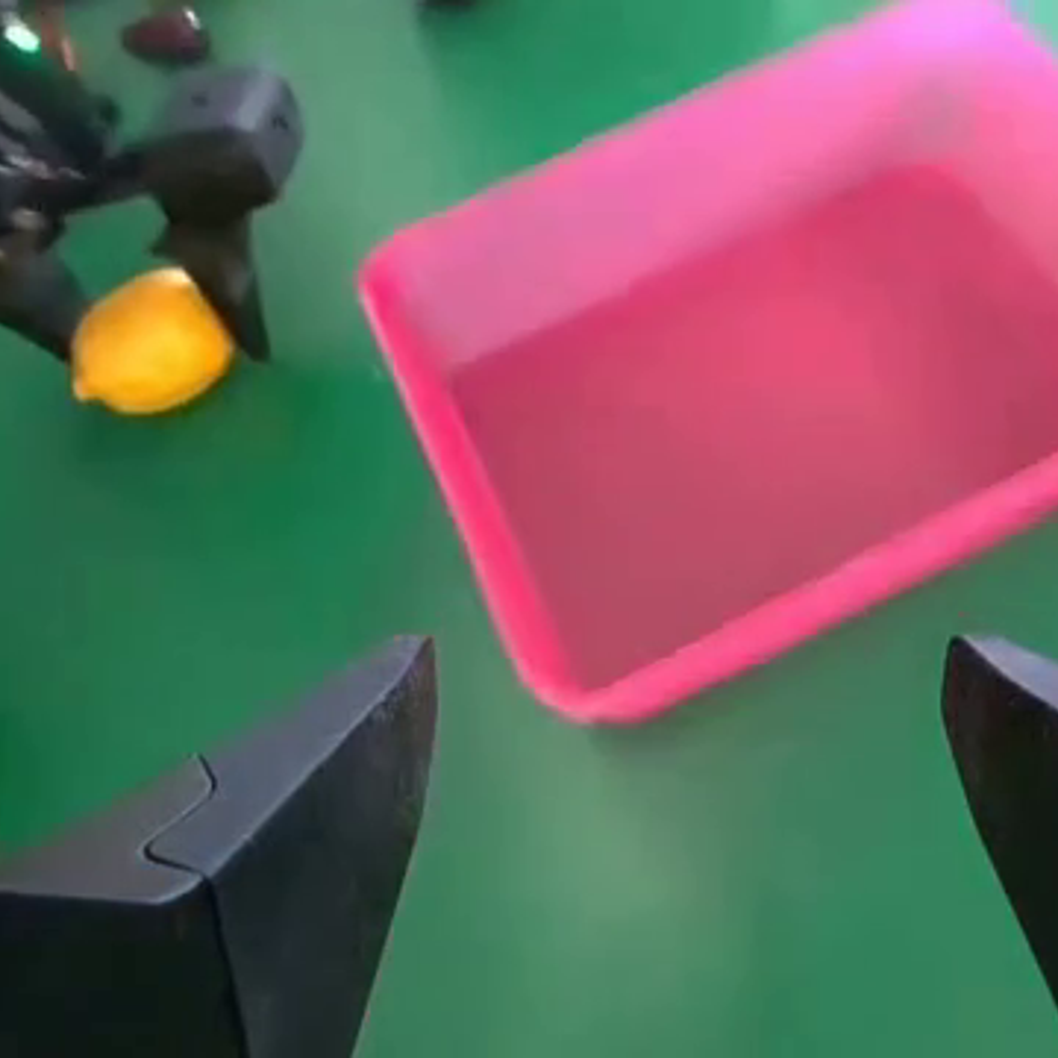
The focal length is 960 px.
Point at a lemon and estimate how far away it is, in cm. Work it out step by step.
Pixel: (154, 351)
Edge pixels: (107, 298), (177, 403)
Span in pixels = √((177 − 107)² + (403 − 298)²) = 126 px
True span ≈ 4.8 cm
Depth = focal length × true span ÷ span in pixels = 960 × 4.8 ÷ 126 = 36.6 cm
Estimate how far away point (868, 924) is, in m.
0.292
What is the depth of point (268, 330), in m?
0.417
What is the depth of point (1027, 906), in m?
0.091
